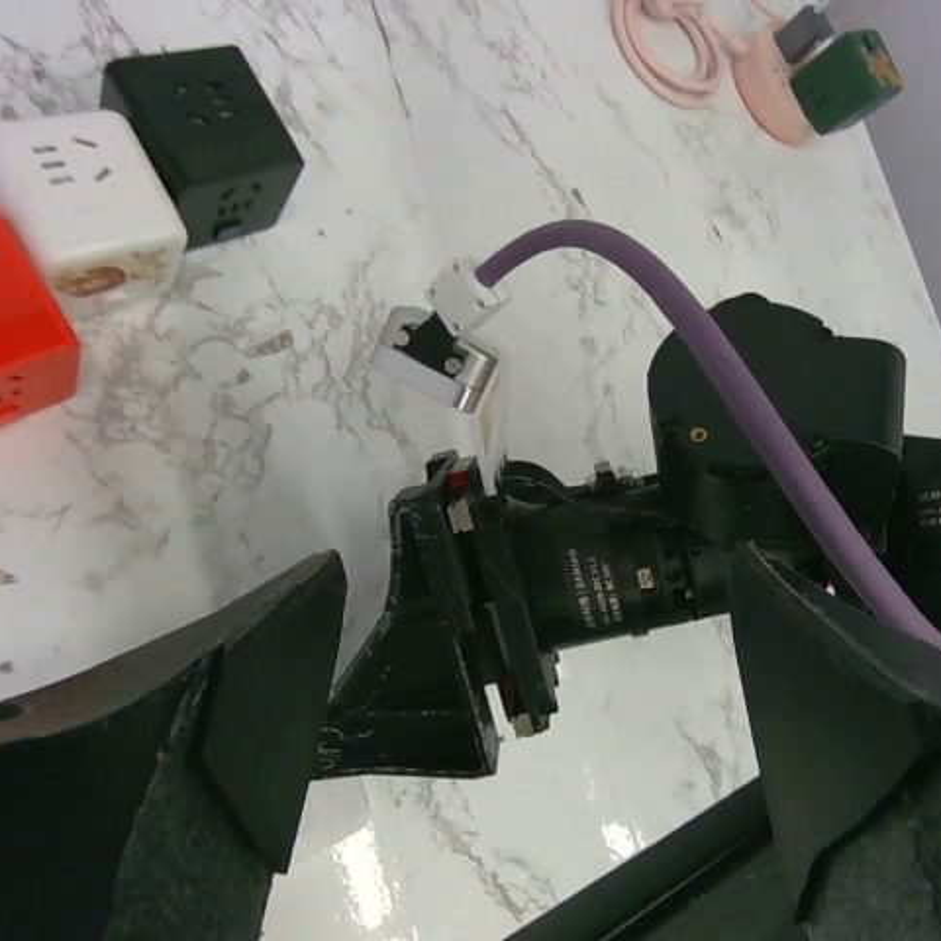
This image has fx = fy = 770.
**Moving leftward in the image from the white cube seen at [71, 177], is the gripper heading away from or toward the black cube seen at [224, 155]?**
away from

**For someone opposite the camera, to bring the black cube seen at [224, 155] closer to the white cube seen at [71, 177], should I say move it to your left or right?**
right

